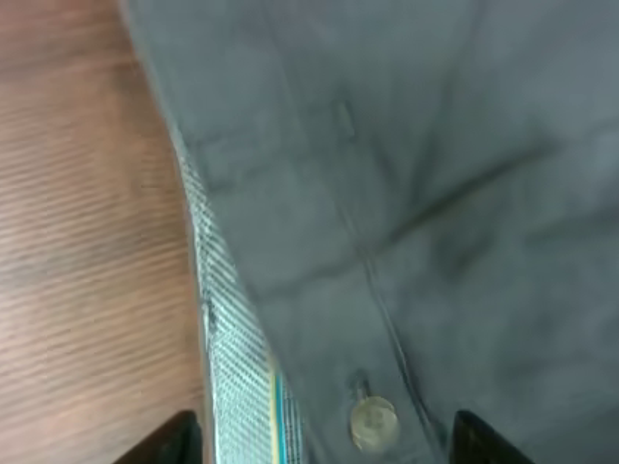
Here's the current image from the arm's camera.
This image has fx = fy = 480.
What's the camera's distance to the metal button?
~6.4 in
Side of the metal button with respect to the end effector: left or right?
right
